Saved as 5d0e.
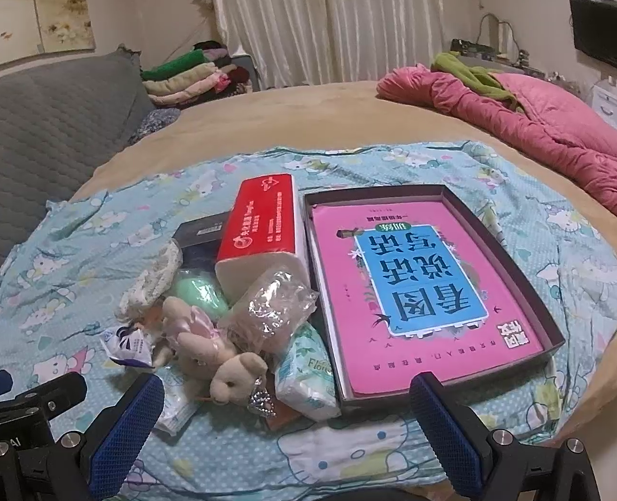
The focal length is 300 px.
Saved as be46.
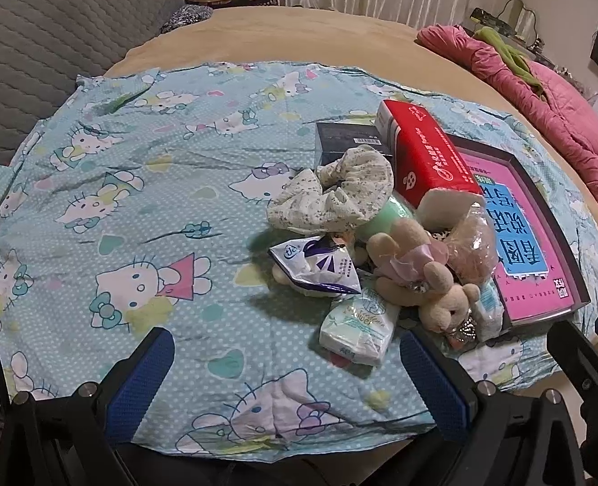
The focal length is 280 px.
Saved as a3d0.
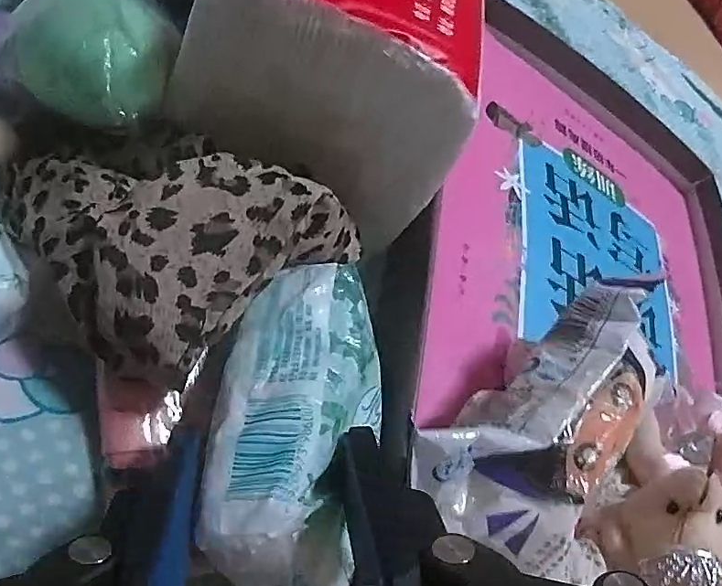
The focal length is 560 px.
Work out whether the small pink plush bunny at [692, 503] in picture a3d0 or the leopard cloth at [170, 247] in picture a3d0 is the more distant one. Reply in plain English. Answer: It's the small pink plush bunny.
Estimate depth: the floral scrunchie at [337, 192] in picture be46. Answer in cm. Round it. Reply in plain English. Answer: Its depth is about 21 cm.
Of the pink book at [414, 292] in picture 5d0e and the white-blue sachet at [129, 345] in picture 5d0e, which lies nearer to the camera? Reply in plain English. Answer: The white-blue sachet is closer to the camera.
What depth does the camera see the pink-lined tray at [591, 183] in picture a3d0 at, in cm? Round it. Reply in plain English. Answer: The camera is 29 cm from the pink-lined tray at [591, 183] in picture a3d0.
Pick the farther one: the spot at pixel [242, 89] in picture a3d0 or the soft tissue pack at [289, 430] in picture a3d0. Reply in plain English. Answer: The spot at pixel [242, 89] in picture a3d0 is deeper.
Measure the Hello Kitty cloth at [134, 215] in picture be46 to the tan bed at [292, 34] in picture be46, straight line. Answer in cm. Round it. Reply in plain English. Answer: Approximately 83 cm.
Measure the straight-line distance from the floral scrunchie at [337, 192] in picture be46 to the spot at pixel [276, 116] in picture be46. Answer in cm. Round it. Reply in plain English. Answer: It comes to 27 cm.
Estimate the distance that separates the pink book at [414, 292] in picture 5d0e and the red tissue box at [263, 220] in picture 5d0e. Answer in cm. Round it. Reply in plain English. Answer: That's roughly 17 cm.
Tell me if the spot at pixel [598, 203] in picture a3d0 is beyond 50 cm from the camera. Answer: No.
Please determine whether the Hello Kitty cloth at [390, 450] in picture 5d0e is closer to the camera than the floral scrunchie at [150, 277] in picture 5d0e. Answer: Yes.
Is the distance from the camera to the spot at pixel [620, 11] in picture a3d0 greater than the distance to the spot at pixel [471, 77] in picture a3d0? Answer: Yes.
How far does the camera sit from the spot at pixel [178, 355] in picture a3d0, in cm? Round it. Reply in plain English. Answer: It's about 11 cm away.
